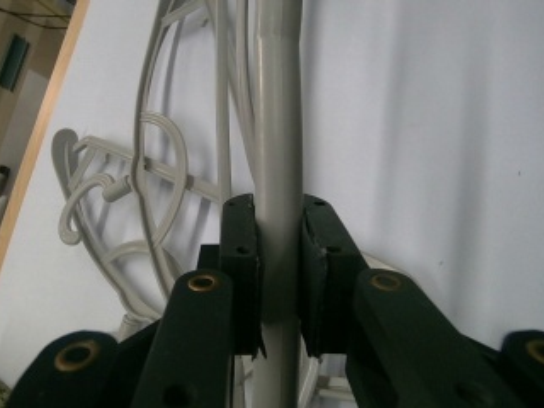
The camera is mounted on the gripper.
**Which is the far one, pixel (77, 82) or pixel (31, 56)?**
pixel (31, 56)

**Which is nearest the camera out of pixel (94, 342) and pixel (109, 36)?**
pixel (94, 342)

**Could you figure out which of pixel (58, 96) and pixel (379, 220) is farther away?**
pixel (58, 96)

